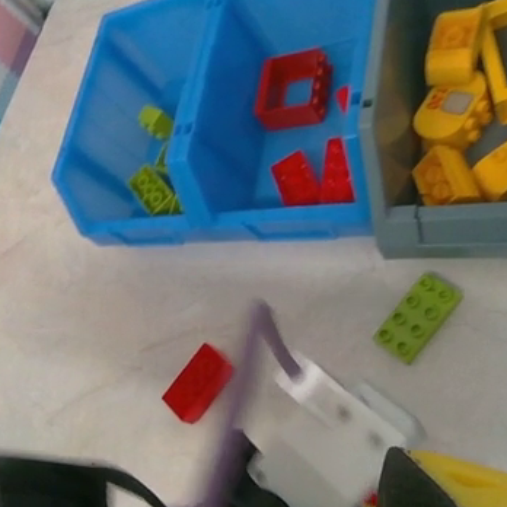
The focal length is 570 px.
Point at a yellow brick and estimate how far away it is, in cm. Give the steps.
Position in the image: (455, 44)
Endpoints: (446, 85), (461, 11)
Size in pixels = √((461 - 446)² + (85 - 11)²) = 76 px
Physical size ≈ 5.8 cm
Distance = focal length × physical size / size in pixels = 570 × 5.8 / 76 = 43.5 cm
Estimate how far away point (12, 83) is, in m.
0.98
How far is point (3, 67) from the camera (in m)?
0.96
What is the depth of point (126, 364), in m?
0.57
